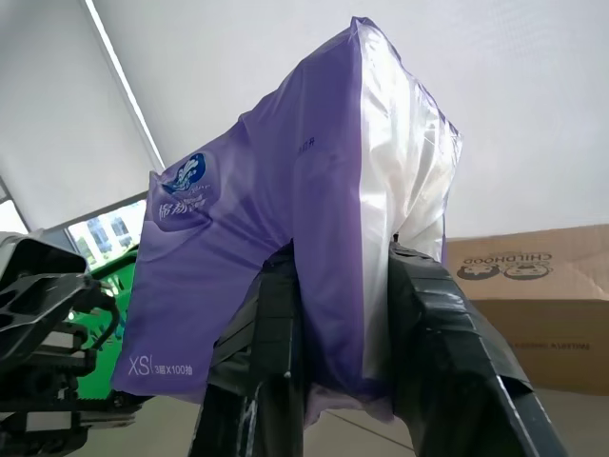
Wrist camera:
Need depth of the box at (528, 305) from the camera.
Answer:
about 0.289 metres
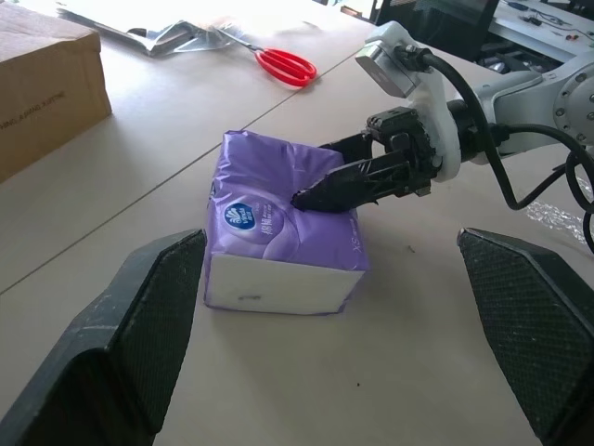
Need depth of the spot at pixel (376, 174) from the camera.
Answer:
about 0.242 metres
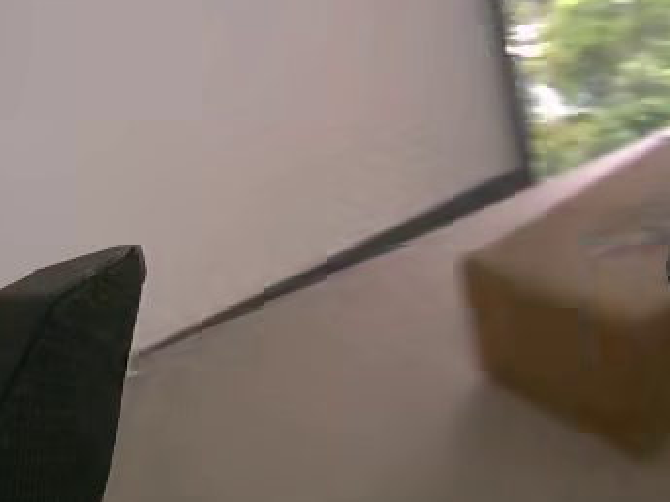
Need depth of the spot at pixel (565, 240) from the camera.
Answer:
about 0.462 metres
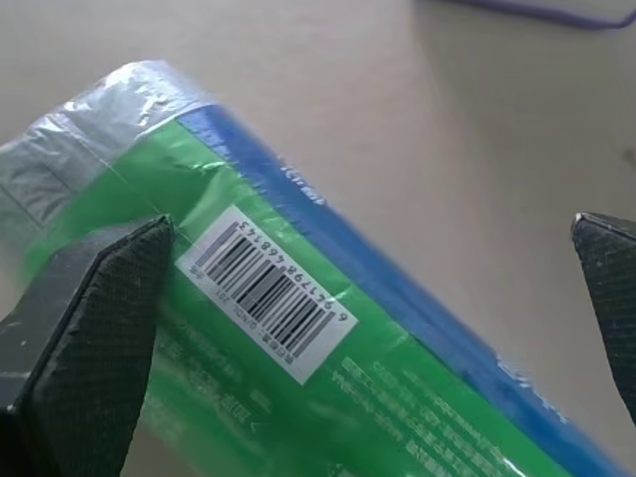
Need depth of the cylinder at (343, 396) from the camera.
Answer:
about 0.102 metres
